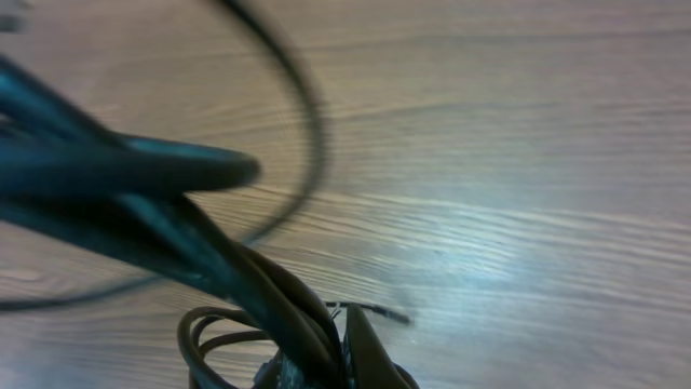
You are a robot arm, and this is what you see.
foreground pick, point [427, 132] vs point [615, 203] - Point [615, 203].
direct distance point [327, 164]–point [427, 132] - 121 mm.
viewer distance to point [436, 67] - 423 mm.
nearer the camera, point [327, 164] or point [584, 308] - Point [584, 308].
true distance point [211, 209] to point [436, 67] - 334 mm.
